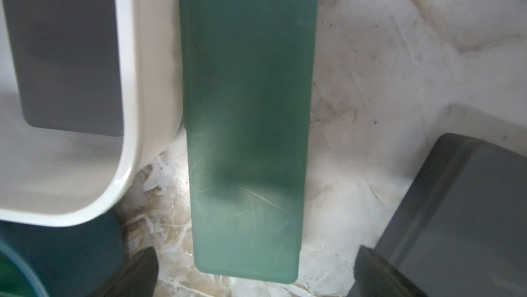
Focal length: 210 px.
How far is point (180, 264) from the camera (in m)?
0.174
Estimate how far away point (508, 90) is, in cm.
11.9
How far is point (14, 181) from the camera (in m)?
0.115
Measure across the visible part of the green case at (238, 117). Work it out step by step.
Actual size ≈ 6.7 cm
Opposite edges: (184, 117), (309, 117)
Size in pixels = 309 - 184 = 125 px
